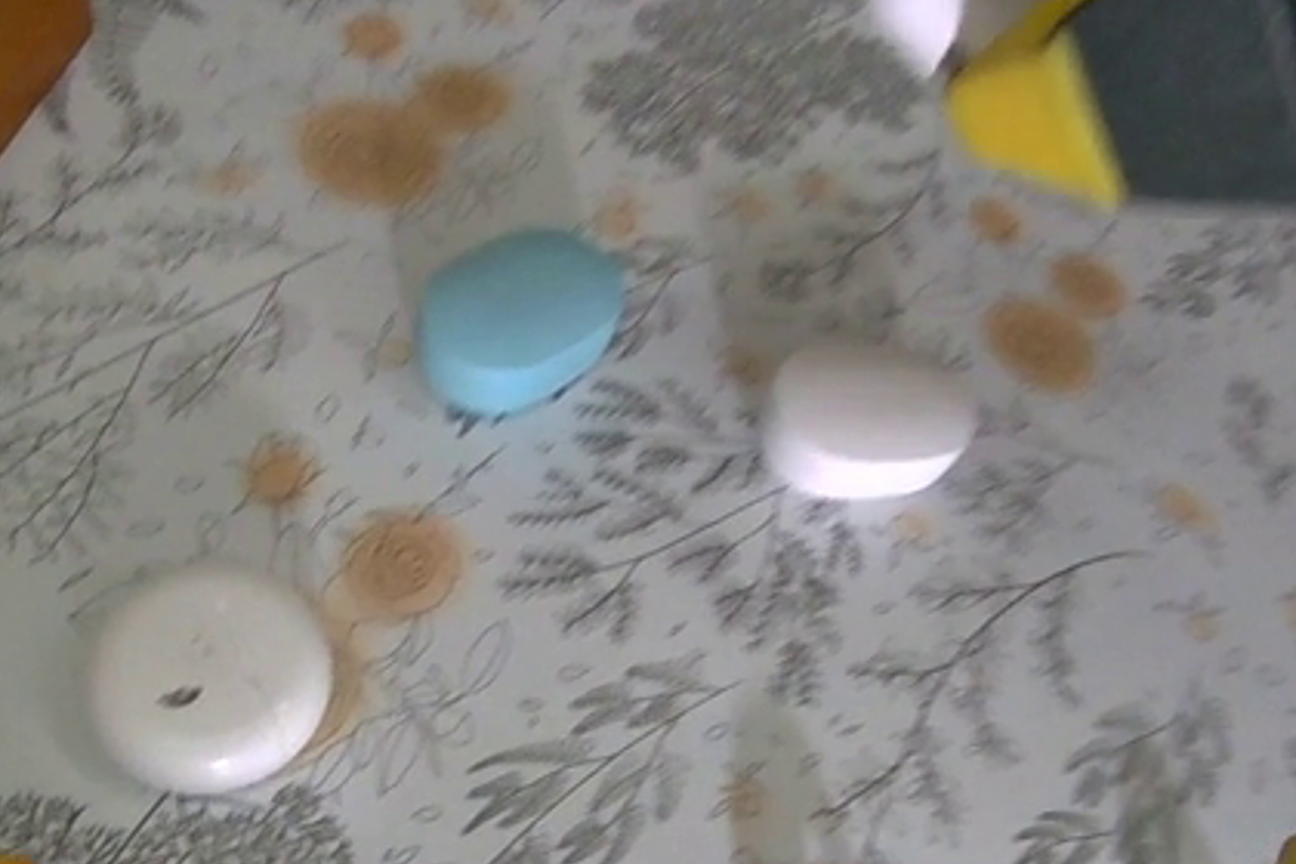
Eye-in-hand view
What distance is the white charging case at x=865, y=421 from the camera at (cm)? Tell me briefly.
The white charging case at x=865, y=421 appears at a camera distance of 31.9 centimetres.
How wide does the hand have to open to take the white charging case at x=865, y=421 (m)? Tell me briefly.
The physical width of the white charging case at x=865, y=421 comes out to 0.042 metres.
